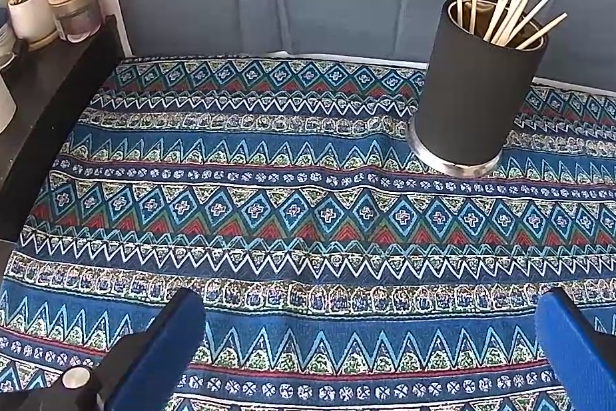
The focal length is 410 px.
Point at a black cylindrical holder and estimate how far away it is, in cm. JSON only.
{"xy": [478, 84], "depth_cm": 36.1}
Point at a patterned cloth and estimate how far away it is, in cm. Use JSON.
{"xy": [367, 394], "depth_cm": 29.0}
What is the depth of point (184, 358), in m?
0.092
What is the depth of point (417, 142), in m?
0.464
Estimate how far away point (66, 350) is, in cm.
26.3
